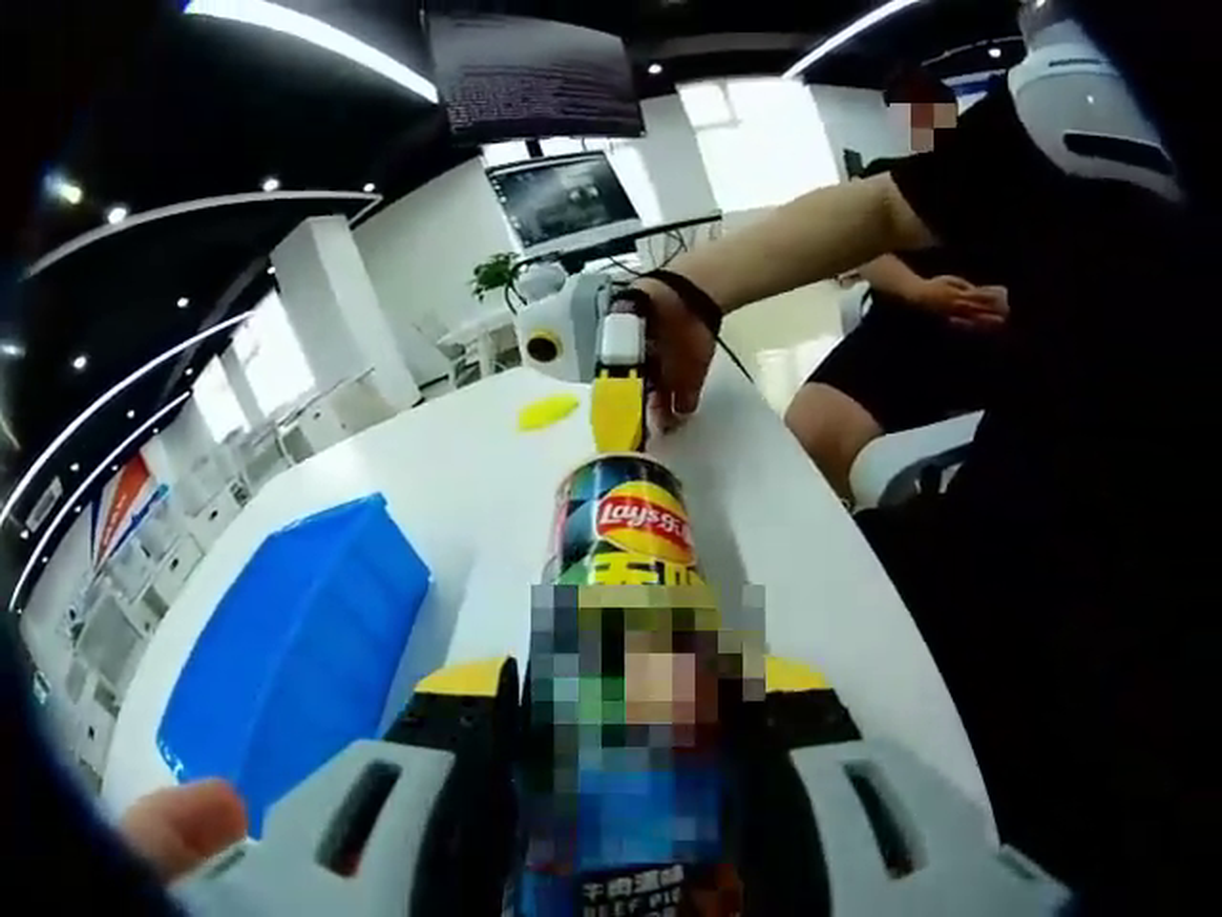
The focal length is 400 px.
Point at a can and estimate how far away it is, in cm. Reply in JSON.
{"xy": [621, 533], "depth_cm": 13.3}
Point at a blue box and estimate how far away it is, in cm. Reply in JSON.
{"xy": [329, 663], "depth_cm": 13.7}
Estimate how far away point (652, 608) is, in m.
0.108
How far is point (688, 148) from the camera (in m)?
3.371
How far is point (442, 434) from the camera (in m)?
0.512
